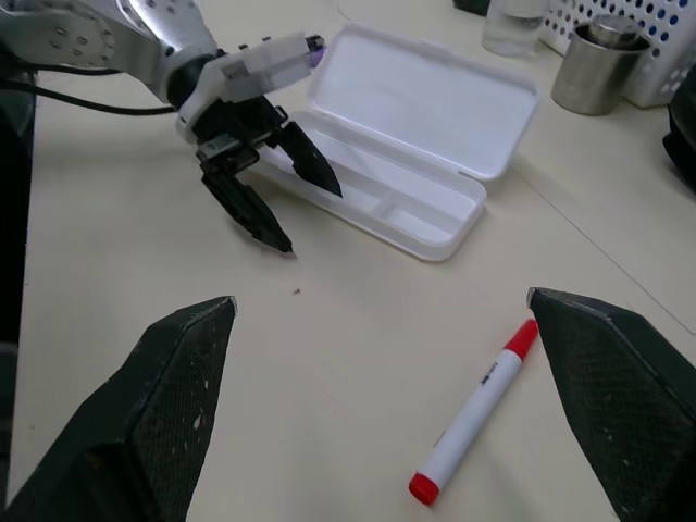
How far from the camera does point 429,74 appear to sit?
0.37 metres

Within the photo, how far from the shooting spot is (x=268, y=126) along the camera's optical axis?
30.6 cm

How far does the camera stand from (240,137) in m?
0.28

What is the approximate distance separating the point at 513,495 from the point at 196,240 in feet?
0.82

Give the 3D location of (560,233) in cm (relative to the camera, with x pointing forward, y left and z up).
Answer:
(33.4, -17.1, 2.3)

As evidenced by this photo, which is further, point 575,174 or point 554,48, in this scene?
point 554,48

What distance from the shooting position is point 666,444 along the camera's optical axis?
0.199 ft

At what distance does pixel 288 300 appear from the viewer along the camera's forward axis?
0.28 m

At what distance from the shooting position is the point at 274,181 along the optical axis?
35.5cm

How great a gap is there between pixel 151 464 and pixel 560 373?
0.258 ft

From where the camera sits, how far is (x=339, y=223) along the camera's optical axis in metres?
0.33

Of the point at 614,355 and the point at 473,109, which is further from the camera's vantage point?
the point at 473,109

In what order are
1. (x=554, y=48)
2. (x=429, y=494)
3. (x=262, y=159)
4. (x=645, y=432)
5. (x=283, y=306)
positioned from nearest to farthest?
(x=645, y=432) < (x=429, y=494) < (x=283, y=306) < (x=262, y=159) < (x=554, y=48)

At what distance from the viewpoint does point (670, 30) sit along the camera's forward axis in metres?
0.43

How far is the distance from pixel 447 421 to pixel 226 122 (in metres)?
0.23

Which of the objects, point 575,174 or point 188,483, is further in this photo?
point 575,174

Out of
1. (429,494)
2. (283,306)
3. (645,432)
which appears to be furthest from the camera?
(283,306)

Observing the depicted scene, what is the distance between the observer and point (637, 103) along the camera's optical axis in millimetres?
478

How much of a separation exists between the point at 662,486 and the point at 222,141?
27.7 centimetres

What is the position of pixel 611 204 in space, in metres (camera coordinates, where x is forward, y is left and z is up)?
(0.362, -0.230, 0.049)

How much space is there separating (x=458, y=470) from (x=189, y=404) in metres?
0.18

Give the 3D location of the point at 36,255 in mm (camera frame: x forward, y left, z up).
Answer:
(295, 213, 5)

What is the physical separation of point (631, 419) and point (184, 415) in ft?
0.24
